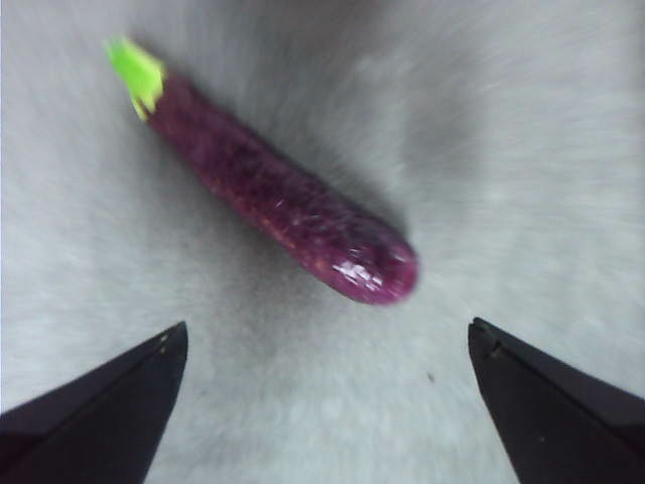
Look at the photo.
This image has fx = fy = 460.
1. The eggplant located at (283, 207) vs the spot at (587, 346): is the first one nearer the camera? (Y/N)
Y
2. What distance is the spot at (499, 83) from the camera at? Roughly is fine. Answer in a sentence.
The depth is 264 mm.
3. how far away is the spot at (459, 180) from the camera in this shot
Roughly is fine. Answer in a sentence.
That's 259 mm.
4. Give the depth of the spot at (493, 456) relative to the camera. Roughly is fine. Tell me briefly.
Maybe 261 mm.
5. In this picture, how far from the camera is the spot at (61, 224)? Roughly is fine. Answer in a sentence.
The spot at (61, 224) sits about 229 mm away.
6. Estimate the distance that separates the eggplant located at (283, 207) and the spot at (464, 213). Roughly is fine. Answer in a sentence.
It comes to 107 mm.
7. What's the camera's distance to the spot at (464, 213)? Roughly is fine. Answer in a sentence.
The depth is 260 mm.
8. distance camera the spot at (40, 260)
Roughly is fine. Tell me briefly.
Roughly 228 mm from the viewpoint.
